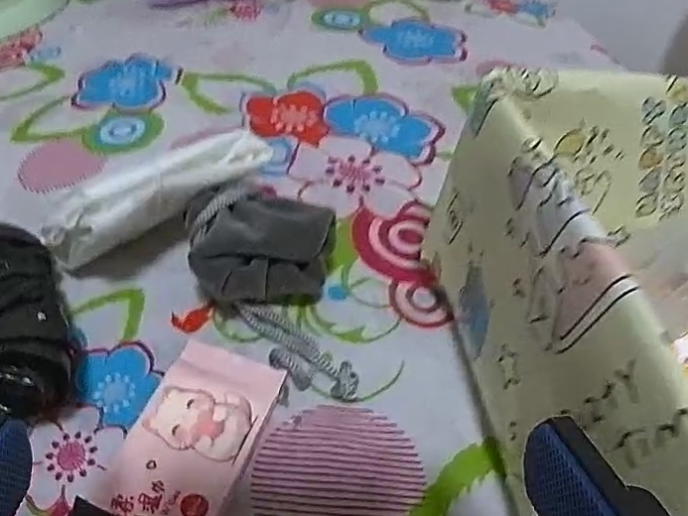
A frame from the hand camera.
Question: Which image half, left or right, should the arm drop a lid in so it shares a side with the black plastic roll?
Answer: Left

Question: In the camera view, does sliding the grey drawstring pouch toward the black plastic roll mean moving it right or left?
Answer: Left

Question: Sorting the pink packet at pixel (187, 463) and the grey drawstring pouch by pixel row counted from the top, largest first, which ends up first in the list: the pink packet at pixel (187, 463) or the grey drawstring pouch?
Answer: The pink packet

